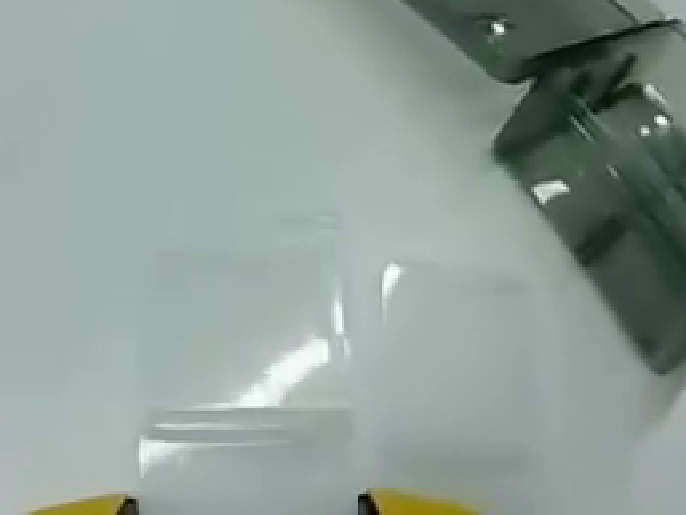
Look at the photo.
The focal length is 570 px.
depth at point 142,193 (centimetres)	16.2
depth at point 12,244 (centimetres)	14.2
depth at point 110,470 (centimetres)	12.3
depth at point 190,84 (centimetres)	18.9
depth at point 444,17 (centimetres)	19.7
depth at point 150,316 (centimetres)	14.5
